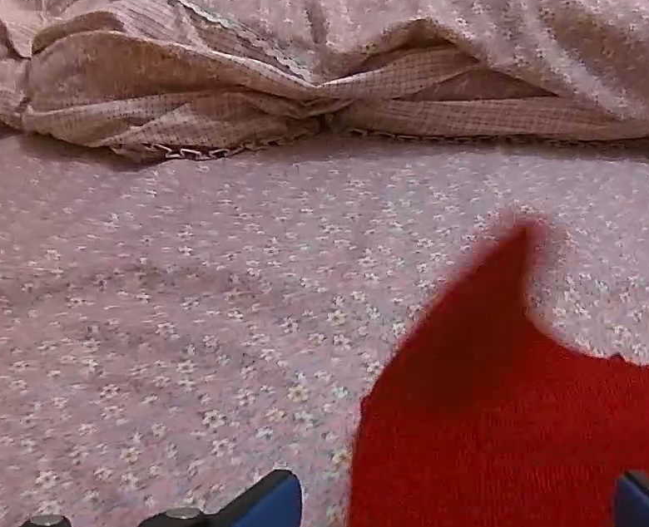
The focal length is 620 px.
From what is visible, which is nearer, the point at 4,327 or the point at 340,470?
the point at 340,470

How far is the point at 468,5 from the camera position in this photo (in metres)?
0.527

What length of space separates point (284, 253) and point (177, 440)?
177 mm

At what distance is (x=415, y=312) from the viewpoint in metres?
0.382

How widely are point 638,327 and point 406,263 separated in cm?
16.4

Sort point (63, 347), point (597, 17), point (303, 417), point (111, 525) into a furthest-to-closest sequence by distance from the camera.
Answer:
point (597, 17) → point (63, 347) → point (303, 417) → point (111, 525)

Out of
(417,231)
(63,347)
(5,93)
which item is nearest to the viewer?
(63,347)

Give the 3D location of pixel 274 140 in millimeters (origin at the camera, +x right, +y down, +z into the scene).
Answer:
(-50, -117, 591)

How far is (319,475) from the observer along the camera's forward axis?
280 millimetres

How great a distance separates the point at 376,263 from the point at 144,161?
0.265 m

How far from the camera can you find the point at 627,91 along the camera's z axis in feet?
1.780

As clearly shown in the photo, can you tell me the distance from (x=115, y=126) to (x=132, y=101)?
0.093ft

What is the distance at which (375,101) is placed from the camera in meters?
0.568

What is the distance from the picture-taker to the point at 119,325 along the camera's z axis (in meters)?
0.376

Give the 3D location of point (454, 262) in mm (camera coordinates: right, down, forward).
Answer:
(90, -1, 428)

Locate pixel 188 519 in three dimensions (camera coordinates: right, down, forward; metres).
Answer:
(-0.026, 0.044, 0.102)

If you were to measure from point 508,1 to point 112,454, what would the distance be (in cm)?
49.3

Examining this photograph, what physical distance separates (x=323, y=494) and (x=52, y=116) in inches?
19.34

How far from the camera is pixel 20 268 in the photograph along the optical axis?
1.421 feet

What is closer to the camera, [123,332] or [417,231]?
[123,332]

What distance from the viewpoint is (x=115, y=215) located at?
1.611ft

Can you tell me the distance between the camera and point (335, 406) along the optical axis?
31.8cm

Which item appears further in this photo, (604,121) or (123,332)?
(604,121)
